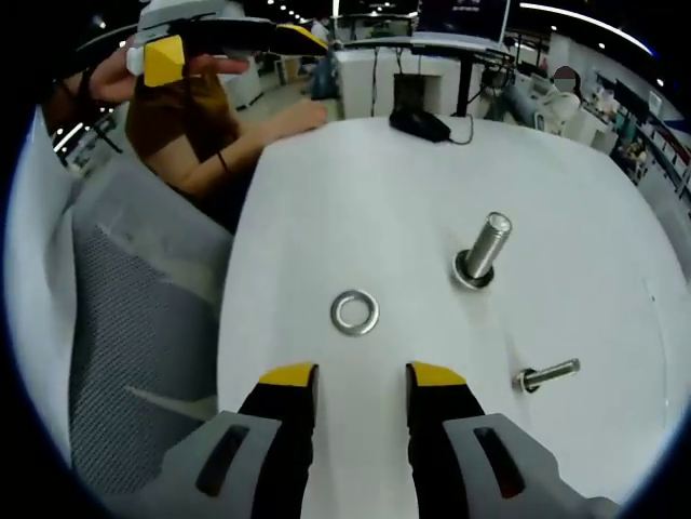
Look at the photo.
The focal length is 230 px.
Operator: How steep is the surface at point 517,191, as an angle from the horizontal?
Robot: 0 degrees
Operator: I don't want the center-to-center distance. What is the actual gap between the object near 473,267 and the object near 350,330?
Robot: 6 centimetres
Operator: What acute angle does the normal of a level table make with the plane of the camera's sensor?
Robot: 54 degrees
